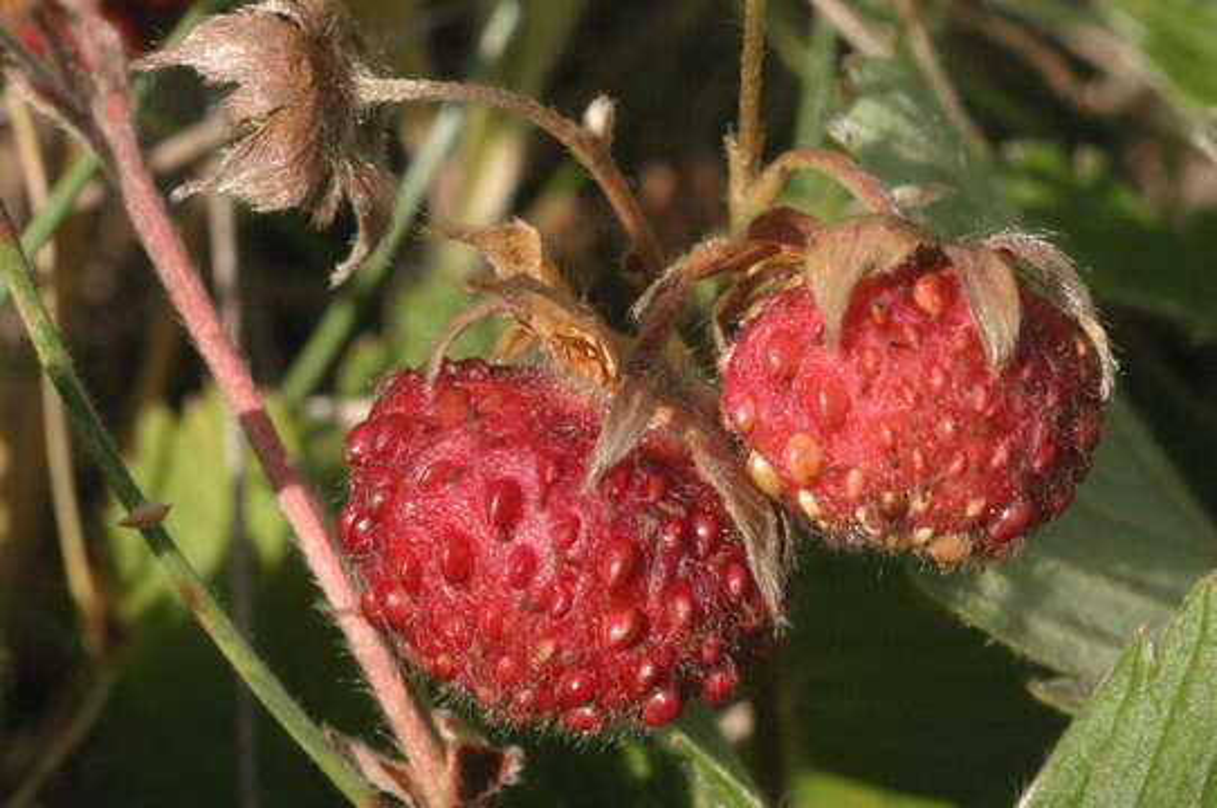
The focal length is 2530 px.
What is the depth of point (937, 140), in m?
0.09
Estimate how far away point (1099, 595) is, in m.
0.09
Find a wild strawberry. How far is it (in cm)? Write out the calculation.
Pixel: (542, 551)
Edge pixels: (353, 429), (735, 676)
Size in the image = sqrt((735 - 353)**2 + (676 - 429)**2) = 455 px
True size ~ 1.3 cm
Depth = focal length * true size / size in the image = 2530 * 1.3 / 455 = 7.2 cm
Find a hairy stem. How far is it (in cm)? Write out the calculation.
Pixel: (548, 124)
Edge pixels: (364, 77), (659, 248)
Size in the image = sqrt((659 - 364)**2 + (248 - 77)**2) = 341 px
True size ~ 1.0 cm
Depth = focal length * true size / size in the image = 2530 * 1.0 / 341 = 7.4 cm
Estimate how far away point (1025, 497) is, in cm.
6.9
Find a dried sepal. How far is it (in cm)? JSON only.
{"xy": [710, 465], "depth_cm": 7.2}
